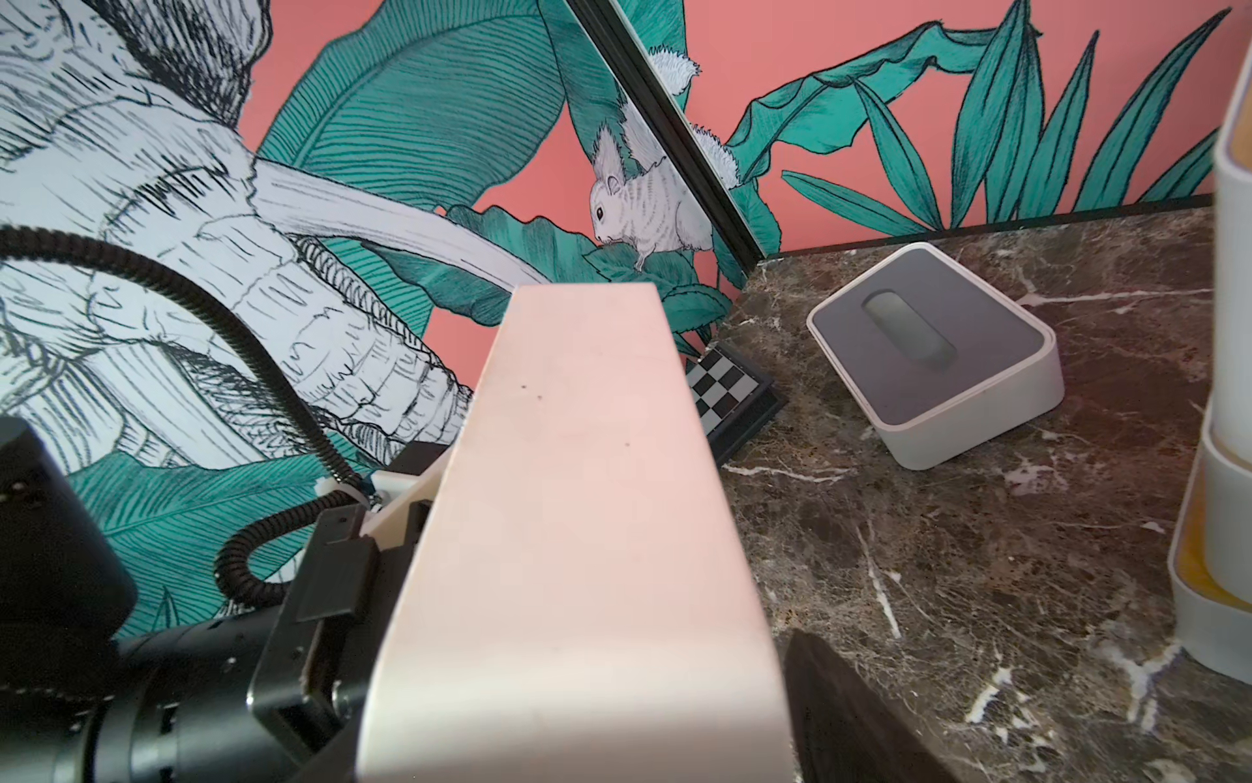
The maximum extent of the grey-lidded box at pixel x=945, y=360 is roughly 18 cm.
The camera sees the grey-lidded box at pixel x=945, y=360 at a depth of 34 cm.
